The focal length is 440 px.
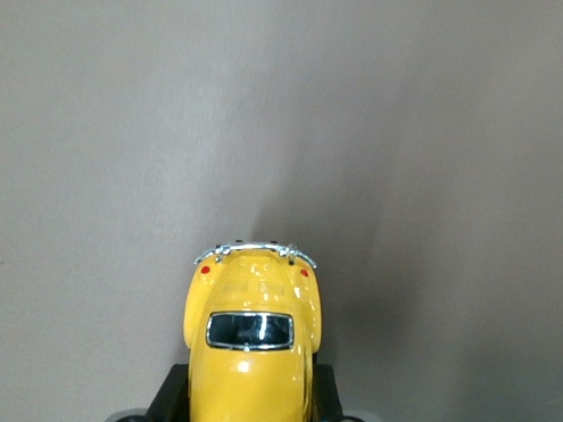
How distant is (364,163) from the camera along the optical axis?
24.5 centimetres

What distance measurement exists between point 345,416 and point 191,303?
66 mm

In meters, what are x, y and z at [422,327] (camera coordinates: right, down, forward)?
(0.081, 0.067, 0.253)

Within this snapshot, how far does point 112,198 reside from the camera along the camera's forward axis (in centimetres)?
23.7

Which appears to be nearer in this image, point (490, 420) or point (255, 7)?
point (255, 7)

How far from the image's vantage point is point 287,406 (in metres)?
0.13

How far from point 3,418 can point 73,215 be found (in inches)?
4.75

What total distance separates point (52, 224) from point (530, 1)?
0.29m

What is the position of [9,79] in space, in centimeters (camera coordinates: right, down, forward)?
(-14.2, -6.9, 23.0)

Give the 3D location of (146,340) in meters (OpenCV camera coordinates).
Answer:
(-0.075, 0.072, 0.242)

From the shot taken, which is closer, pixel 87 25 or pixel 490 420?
pixel 87 25

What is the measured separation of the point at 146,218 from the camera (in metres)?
0.24

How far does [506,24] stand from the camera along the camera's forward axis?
9.69 inches

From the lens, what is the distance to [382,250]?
0.815 feet

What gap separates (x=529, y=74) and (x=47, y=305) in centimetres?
29.7

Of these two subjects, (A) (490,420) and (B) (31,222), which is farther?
(A) (490,420)

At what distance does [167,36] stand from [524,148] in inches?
8.15

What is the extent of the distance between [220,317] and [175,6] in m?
0.18

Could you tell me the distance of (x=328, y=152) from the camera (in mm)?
243

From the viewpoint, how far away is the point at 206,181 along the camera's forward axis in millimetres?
240

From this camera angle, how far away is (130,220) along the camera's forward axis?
0.24 meters
